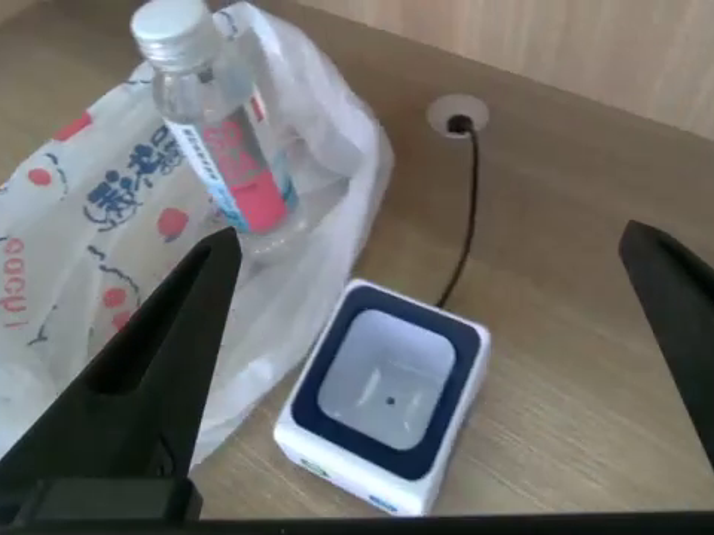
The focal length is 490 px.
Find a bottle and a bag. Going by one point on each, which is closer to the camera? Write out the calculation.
Bottle: at (207, 97), depth ~ 26.3 cm
Bag: at (36, 281), depth ~ 32.8 cm
Compare the depths: 26.3 < 32.8
Answer: bottle
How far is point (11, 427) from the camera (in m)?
0.264
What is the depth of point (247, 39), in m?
0.380
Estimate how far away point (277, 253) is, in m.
0.402
